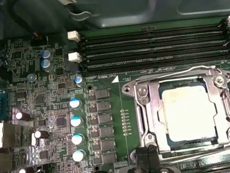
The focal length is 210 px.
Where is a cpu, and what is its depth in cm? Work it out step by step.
Pixel: (187, 112)
Edges: (182, 86), (192, 140)
Apparent size = √((192 - 182)² + (140 - 86)²) = 55 px
Physical size ≈ 4.4 cm
Depth = focal length × physical size / apparent size = 210 × 4.4 / 55 = 16.8 cm
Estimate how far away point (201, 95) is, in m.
0.178
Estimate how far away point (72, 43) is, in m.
0.176
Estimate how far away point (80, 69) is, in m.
0.173
